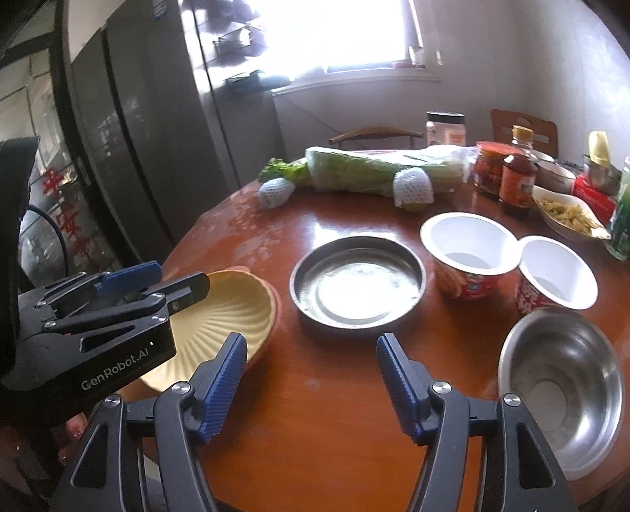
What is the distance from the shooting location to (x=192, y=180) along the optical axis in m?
0.928

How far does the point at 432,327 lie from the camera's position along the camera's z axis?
21.2 centimetres

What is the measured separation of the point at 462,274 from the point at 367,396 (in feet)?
0.437

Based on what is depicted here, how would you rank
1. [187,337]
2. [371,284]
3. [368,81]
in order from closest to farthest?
[187,337], [371,284], [368,81]

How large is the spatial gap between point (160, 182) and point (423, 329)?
1176mm

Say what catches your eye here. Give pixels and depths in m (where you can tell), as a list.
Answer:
- steel bowl (561, 385)
- steel pan (358, 282): 0.277 m
- dark fridge (126, 134): 0.835 m

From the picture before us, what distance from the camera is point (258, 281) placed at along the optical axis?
0.252m

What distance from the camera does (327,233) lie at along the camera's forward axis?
371 mm

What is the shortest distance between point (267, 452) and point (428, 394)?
145mm

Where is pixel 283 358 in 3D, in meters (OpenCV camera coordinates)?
(-0.028, 0.092, 0.215)

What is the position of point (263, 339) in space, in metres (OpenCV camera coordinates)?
(-0.041, 0.066, 0.191)

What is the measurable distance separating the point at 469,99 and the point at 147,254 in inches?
81.83

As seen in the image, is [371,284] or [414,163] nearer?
[371,284]

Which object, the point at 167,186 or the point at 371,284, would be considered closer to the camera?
the point at 371,284

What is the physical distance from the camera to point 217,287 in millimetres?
269

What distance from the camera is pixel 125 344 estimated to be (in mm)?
71

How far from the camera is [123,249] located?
134.5 centimetres

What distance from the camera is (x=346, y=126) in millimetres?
1276
